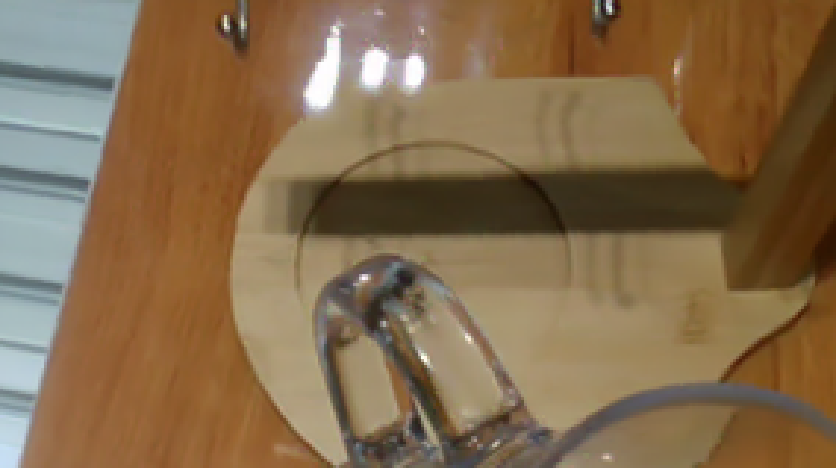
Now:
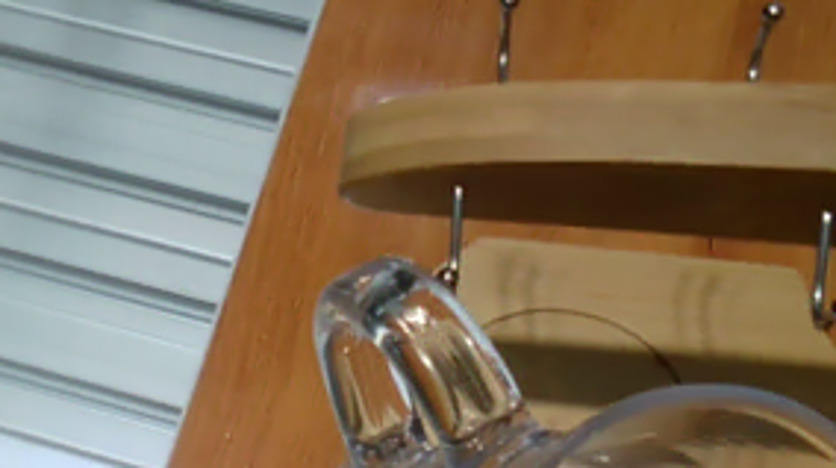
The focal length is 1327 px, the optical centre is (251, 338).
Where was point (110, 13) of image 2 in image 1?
out of view
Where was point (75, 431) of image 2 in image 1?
out of view
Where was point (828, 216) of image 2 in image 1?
out of view
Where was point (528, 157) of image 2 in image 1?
out of view
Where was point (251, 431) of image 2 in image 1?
[134, 295]
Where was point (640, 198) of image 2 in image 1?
out of view
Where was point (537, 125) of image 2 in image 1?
out of view
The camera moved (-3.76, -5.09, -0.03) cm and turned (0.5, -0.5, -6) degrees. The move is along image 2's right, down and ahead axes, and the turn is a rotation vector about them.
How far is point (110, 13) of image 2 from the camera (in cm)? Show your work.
Same point in image 1: out of view, so can't triangulate
Estimated depth ≈ 57.3 cm
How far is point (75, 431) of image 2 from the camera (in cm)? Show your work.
Same point in image 1: out of view, so can't triangulate
Estimated depth ≈ 50.3 cm
